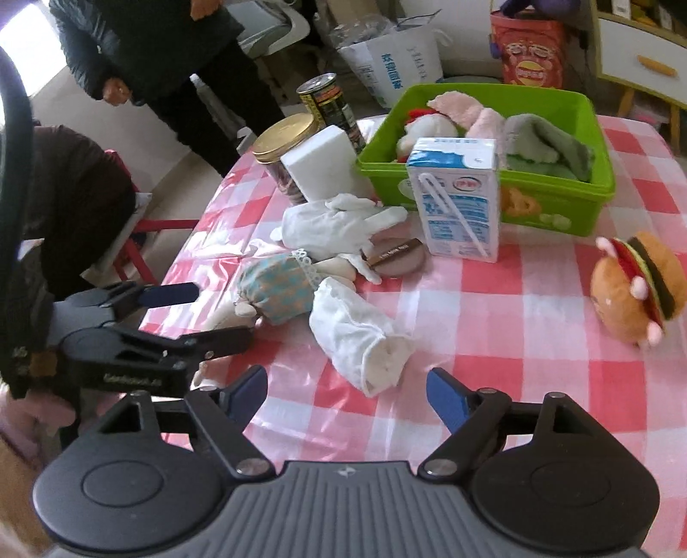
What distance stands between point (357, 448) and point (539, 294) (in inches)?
7.45

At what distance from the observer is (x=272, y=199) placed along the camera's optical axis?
44.6 centimetres

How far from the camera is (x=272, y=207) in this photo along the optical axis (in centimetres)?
43.6

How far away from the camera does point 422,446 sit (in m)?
0.20

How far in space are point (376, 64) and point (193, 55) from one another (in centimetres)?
62.8

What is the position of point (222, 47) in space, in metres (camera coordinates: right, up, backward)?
(-0.298, 0.606, -0.551)

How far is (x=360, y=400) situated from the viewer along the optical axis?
240mm

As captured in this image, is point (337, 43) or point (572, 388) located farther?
point (337, 43)

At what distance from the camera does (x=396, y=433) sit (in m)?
0.22

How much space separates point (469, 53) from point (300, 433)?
140.0 cm

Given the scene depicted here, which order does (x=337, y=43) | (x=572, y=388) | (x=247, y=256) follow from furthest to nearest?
(x=337, y=43), (x=247, y=256), (x=572, y=388)

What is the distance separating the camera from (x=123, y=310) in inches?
8.08

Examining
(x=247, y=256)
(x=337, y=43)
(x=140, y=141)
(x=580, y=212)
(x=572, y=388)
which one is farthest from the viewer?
(x=140, y=141)

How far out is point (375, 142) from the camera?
1.045 ft

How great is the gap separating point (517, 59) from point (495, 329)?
3.236 ft

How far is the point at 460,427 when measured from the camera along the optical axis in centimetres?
7.2

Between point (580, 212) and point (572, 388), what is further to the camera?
point (580, 212)

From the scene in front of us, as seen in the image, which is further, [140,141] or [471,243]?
[140,141]

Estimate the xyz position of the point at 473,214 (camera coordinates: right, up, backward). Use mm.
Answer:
(97, 63, -224)

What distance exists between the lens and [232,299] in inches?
14.45

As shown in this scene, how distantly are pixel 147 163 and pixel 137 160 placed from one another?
6.2 centimetres

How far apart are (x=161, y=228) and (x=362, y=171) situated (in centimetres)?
108.8

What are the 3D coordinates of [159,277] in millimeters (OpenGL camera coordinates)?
(-729, 80, -1100)
